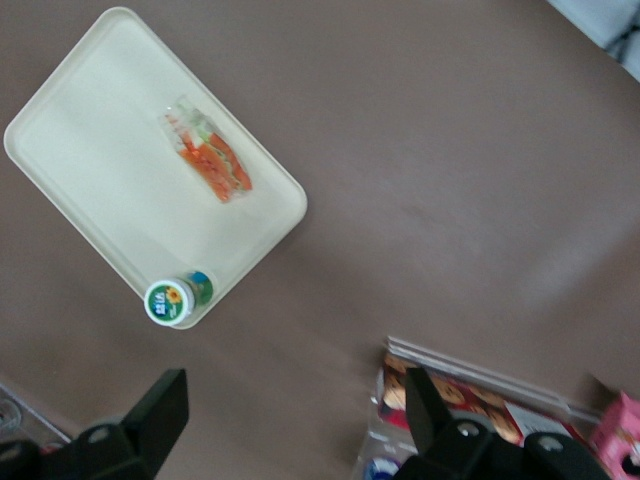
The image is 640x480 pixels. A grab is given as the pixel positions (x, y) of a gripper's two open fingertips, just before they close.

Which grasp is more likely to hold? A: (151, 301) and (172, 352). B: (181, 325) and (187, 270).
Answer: B

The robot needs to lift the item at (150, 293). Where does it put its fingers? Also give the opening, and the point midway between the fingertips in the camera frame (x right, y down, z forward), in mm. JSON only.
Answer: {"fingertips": [[153, 278], [204, 320]], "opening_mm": 82, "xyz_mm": [-180, 72, 474]}

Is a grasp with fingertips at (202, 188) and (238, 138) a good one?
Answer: Yes

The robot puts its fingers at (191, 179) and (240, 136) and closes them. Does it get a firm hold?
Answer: Yes

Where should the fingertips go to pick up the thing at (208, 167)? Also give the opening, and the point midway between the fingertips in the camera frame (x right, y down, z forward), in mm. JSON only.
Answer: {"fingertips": [[196, 176], [234, 138]], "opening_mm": 71, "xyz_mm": [-143, -109, 502]}

